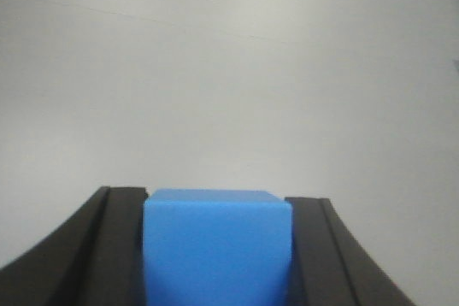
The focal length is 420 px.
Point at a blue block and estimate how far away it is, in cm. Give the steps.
Location: (218, 271)
Edge pixels: (144, 272), (287, 275)
Span in pixels = sqrt((287 - 144)**2 + (275 - 272)**2) = 143 px
Real span ~ 3.1 cm
Depth = focal length * real span / span in pixels = 420 * 3.1 / 143 = 9.1 cm
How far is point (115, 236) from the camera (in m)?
0.090
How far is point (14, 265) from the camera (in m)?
0.078
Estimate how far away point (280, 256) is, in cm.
9.1
